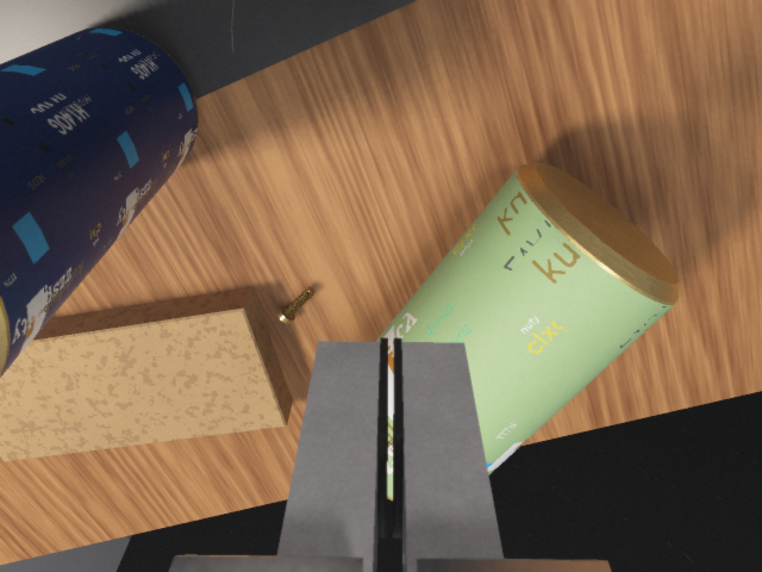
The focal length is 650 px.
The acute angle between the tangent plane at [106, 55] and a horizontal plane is 90 degrees.
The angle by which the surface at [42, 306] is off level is 90 degrees.
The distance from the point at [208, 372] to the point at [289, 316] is 4 centimetres.
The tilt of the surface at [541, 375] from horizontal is 5 degrees.
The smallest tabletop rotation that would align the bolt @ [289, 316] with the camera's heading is 38 degrees.
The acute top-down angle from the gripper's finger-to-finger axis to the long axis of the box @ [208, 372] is 11 degrees.
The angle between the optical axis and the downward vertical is 31 degrees.
